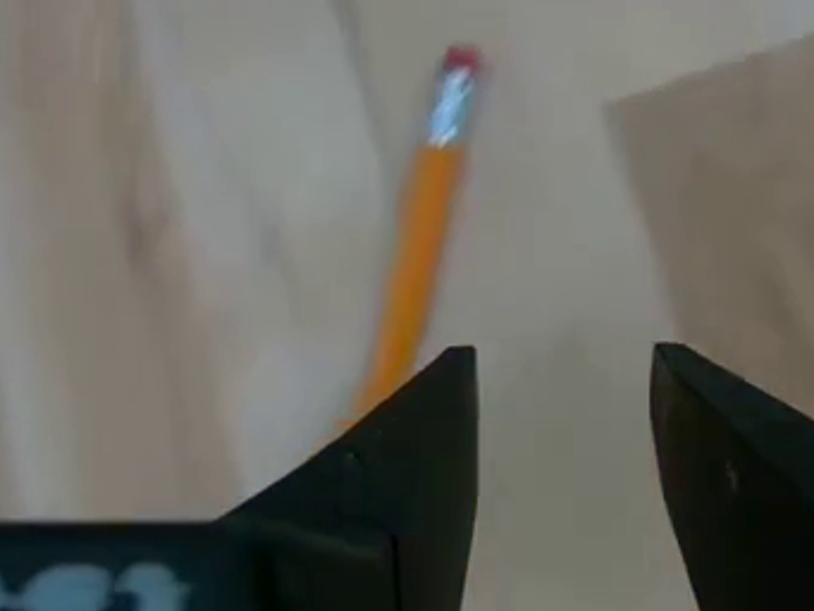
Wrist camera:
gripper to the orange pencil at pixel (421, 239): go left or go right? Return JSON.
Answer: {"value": "left"}
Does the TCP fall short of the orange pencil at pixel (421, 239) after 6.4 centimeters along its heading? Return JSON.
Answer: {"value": false}
